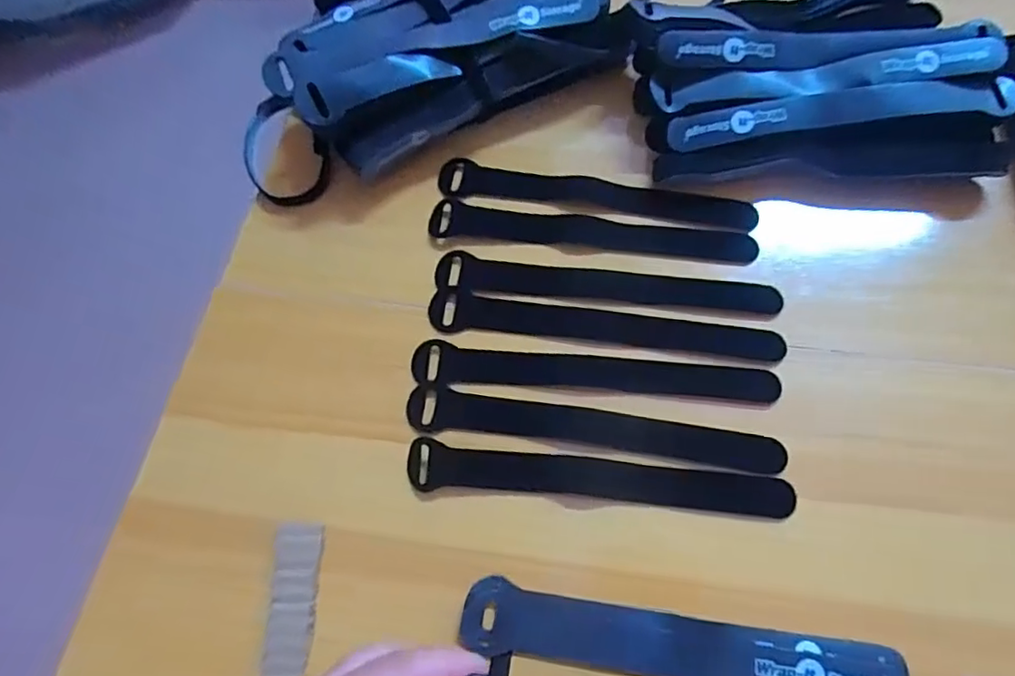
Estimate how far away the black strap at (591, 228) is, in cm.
35.5
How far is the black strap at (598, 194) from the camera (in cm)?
36.4
